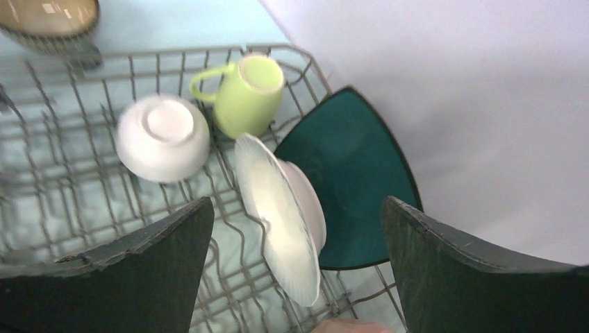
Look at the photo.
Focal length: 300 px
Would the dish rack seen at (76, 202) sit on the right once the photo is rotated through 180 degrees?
yes

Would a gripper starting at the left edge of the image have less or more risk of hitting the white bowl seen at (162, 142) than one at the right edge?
more

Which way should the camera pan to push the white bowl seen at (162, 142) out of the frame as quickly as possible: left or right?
right

